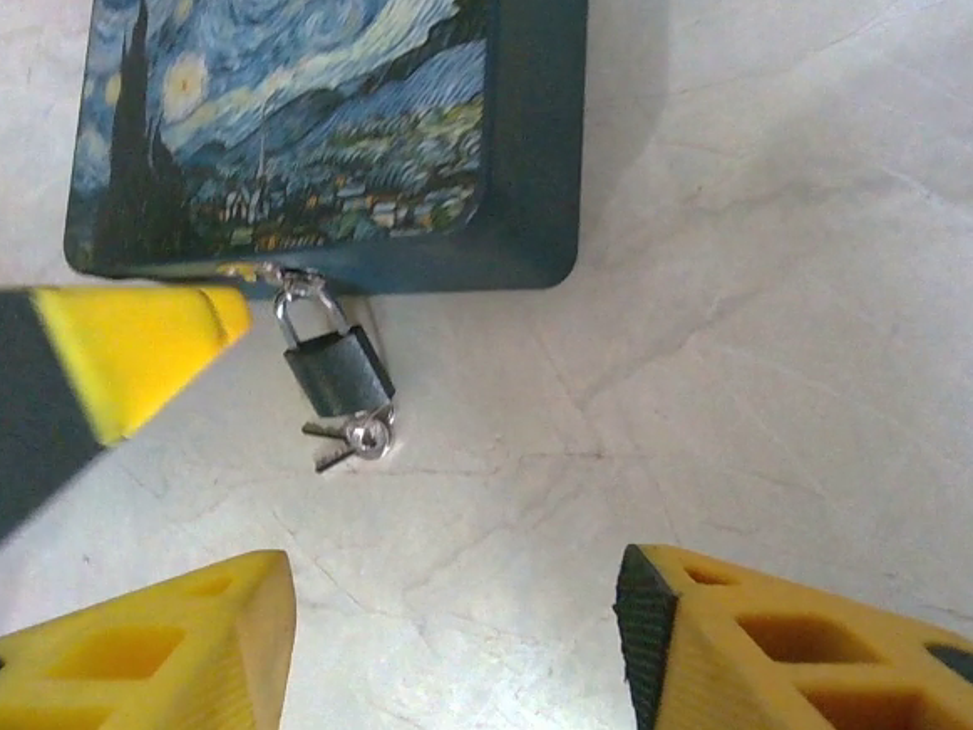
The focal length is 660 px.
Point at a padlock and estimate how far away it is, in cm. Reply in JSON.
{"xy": [335, 365], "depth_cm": 22.5}
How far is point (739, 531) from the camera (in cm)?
18.5
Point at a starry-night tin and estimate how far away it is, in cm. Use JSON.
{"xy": [312, 99], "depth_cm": 18.5}
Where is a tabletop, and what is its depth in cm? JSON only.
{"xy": [756, 268], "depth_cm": 19.1}
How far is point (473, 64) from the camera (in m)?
0.16
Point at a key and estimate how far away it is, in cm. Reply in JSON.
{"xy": [350, 431], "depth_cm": 24.8}
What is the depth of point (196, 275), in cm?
21.2
